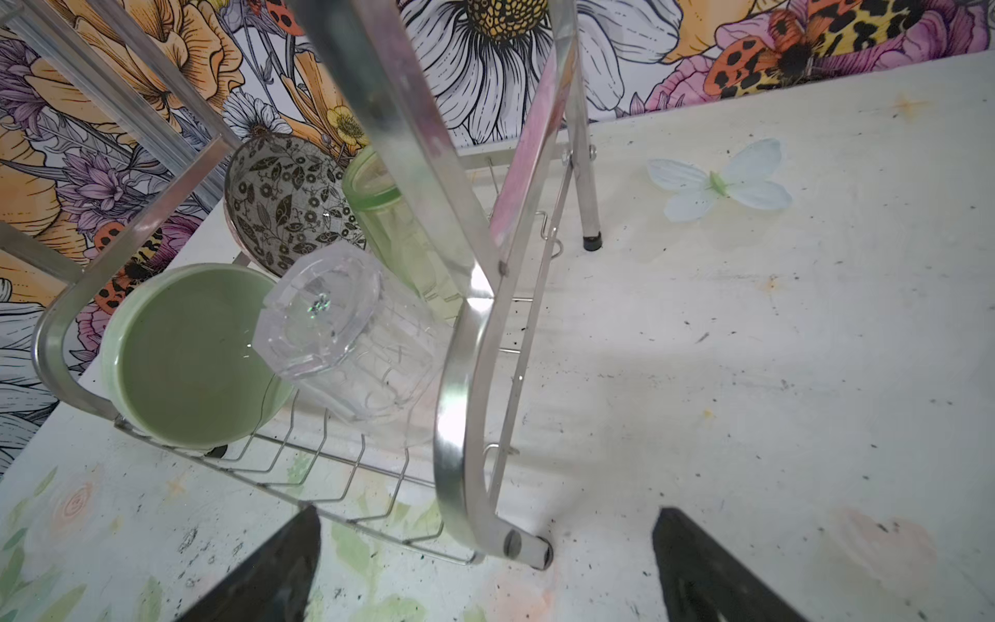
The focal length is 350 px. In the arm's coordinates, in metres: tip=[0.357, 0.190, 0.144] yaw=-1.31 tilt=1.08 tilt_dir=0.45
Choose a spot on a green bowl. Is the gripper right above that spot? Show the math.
Green bowl: at (192, 385)
Where the gripper would land: (561, 554)
Offset right in the image ≈ -0.207 m
Offset up in the image ≈ 0.086 m
Image right, in the arm's axes = (cos(yaw), sin(yaw)) = (cos(-1.31), sin(-1.31)) = (0.258, -0.966)
Image up, in the arm's axes = (-sin(yaw), cos(yaw)) = (0.966, 0.258)
Move = offset right × image right + offset up × image up = -0.207 × (0.258, -0.966) + 0.086 × (0.966, 0.258) = (0.030, 0.222) m
New position = tip + move = (0.357, 0.190) + (0.030, 0.222) = (0.387, 0.412) m
Length of the move = √(0.030² + 0.222²) = 0.224 m
Lined up (within 0.02 m)? 0.224 ≥ 0.02, so no
